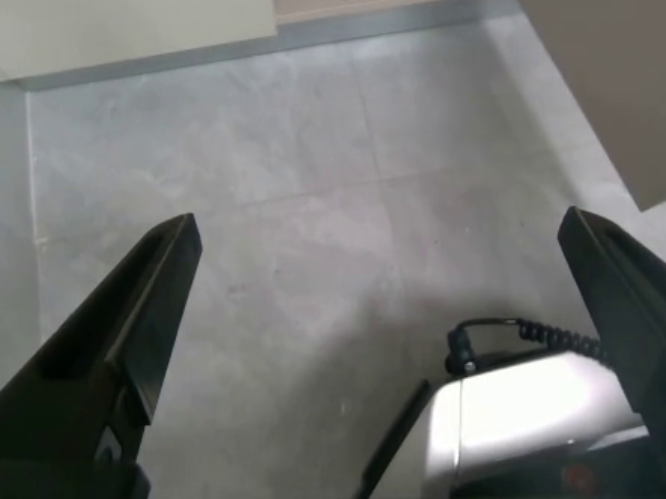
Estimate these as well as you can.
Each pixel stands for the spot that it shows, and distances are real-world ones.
What distance separates the spot at column 32, row 298 from the spot at column 402, row 81?
Answer:
26.5 inches
What distance separates the spot at column 492, row 323 from the spot at column 349, row 352?
Answer:
8.7 inches
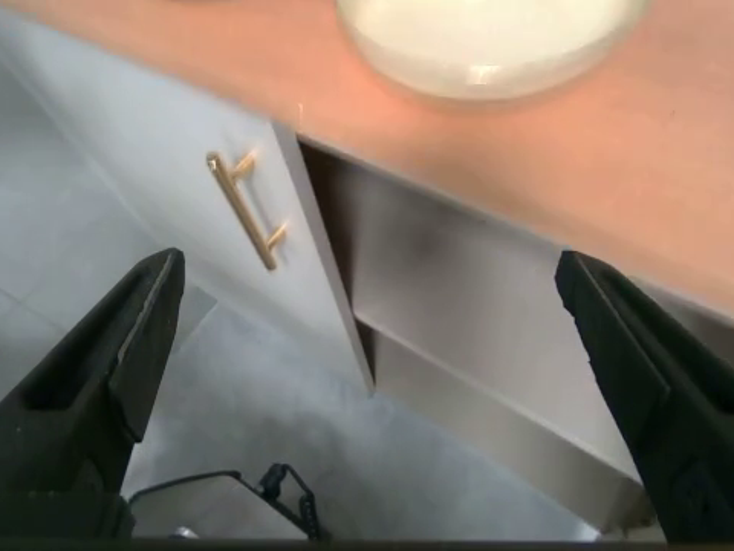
What distance separates the spot at column 0, row 248 from the spot at column 568, row 149?
Answer:
29.0 inches
What distance separates the spot at column 519, row 312 from the spot at column 225, row 31?
Answer:
16.5 inches
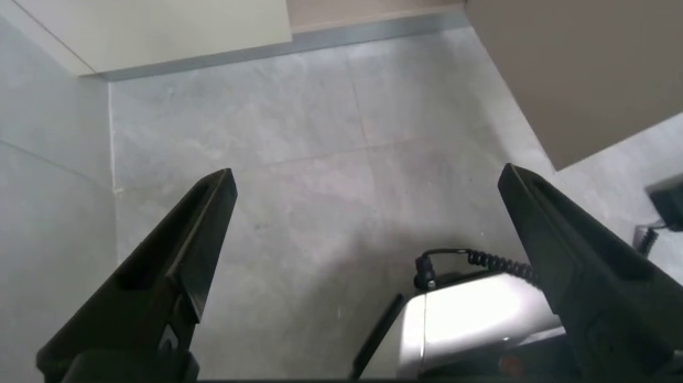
What distance separates the spot at column 459, row 130 from the spot at column 430, row 182?
Answer:
5.8 inches
What distance separates the spot at column 365, row 237 from the spot at column 333, row 282?
Answer:
4.4 inches
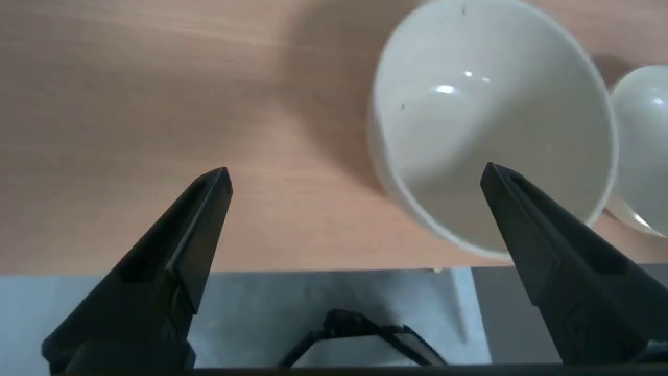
What distance separates the spot at column 297, row 333 from the spot at column 363, row 145?
Answer:
31.7 inches
What distance separates the spot at column 494, row 353 from the spot at column 414, row 21?
Answer:
43.7 inches
